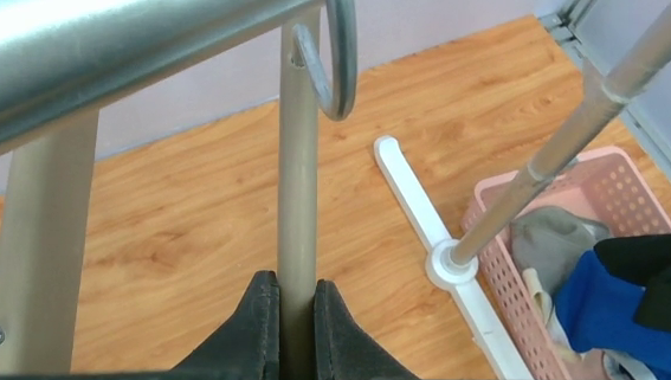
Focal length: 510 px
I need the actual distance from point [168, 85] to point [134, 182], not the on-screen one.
13.1 cm
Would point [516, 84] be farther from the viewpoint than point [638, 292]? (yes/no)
yes
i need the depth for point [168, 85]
59.6 cm
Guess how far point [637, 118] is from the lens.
83.3 cm
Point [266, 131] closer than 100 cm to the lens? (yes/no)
yes
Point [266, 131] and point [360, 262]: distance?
21.7 cm
